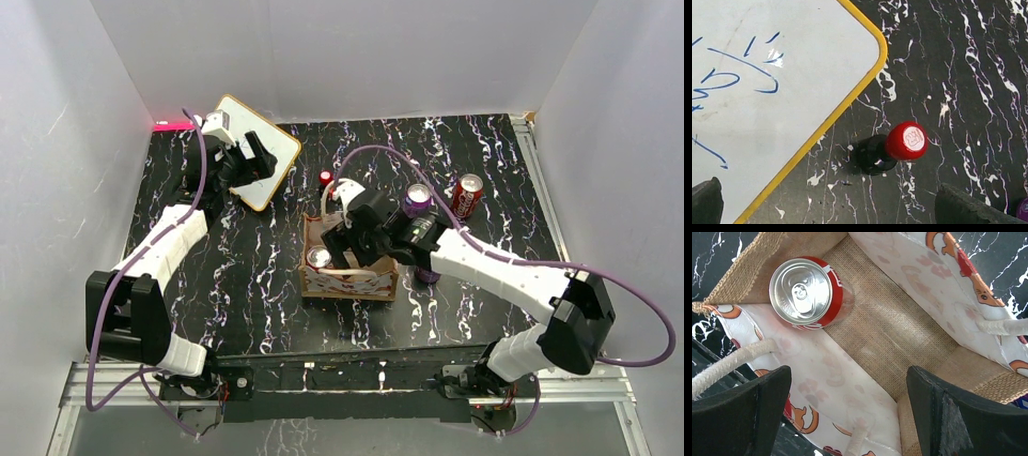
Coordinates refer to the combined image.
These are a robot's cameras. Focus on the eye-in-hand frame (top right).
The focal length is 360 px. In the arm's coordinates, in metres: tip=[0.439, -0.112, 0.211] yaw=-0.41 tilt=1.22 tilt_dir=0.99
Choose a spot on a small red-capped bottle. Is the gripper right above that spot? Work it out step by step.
Small red-capped bottle: pixel (897, 146)
Spot straight below the gripper: (745, 222)
Offset right in the picture: about 0.124 m
Offset up in the picture: about 0.071 m
Picture right, in the arm's axes = (cos(yaw), sin(yaw)) = (cos(-0.41), sin(-0.41)) = (0.917, -0.399)
Picture up, in the arm's axes = (-sin(yaw), cos(yaw)) = (0.399, 0.917)
Move = offset right * picture right + offset up * picture up = 0.124 * (0.917, -0.399) + 0.071 * (0.399, 0.917) = (0.142, 0.016) m
Goal = tip + move = (0.439, -0.112) + (0.142, 0.016) = (0.581, -0.096) m
Distance to move = sqrt(0.142^2 + 0.016^2) = 0.143 m
Lined up (within 0.02 m)? 0.143 >= 0.02, so no
